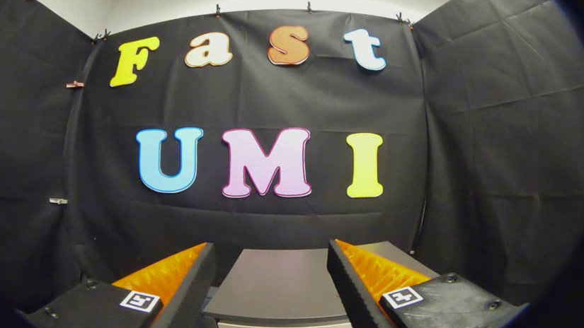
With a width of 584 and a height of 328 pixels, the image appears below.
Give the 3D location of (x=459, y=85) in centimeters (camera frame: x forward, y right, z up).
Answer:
(74.7, 73.3, 36.4)

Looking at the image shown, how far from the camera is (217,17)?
95.5 centimetres

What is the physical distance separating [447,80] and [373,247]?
87.6cm

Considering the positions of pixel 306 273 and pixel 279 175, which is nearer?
pixel 306 273

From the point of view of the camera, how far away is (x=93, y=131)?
2.816ft

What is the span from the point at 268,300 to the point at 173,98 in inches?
38.17

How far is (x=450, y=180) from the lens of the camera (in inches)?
32.44

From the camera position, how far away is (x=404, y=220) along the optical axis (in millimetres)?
932

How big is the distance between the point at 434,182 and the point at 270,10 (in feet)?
4.166

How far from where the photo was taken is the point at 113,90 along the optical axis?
884mm

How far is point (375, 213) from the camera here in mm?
923

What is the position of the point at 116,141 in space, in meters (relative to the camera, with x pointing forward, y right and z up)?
(0.868, -0.828, 0.110)

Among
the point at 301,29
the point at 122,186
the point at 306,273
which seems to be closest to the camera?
the point at 306,273

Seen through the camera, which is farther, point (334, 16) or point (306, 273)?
point (334, 16)

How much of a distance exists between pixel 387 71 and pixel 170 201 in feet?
3.918

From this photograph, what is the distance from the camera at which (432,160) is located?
918mm

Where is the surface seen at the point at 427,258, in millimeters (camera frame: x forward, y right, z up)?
(853, 633, -508)

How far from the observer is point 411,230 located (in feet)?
3.069

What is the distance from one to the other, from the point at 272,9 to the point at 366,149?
0.970 m

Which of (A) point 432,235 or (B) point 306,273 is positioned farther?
(A) point 432,235

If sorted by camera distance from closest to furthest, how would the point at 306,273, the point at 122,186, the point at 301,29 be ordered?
the point at 306,273, the point at 122,186, the point at 301,29

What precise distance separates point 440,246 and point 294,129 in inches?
34.55

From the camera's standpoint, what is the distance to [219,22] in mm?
953
